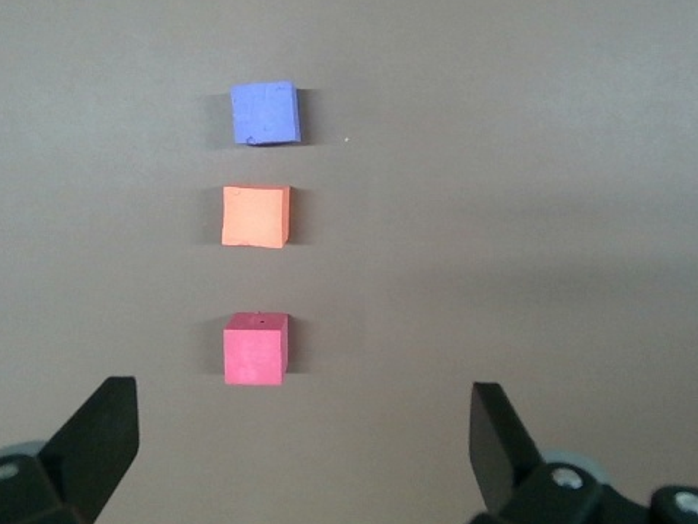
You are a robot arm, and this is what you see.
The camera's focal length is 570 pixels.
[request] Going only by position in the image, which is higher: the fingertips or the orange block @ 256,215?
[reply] The orange block @ 256,215.
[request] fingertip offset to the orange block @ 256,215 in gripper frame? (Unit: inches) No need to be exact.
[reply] Left 3 inches / up 0 inches / forward 16 inches.
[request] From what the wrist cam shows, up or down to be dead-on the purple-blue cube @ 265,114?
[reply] Up.
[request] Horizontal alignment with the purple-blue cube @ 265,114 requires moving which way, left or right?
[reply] Left.
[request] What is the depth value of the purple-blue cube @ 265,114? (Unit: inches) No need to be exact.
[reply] Approx. 22 inches.
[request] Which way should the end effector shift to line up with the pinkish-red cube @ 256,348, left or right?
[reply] Left.
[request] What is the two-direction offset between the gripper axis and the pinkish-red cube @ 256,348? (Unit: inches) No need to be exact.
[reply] Left 3 inches / down 5 inches.
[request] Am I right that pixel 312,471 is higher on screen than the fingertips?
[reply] No.
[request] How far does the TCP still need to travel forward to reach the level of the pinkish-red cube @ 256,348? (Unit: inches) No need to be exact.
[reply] Approx. 16 inches.
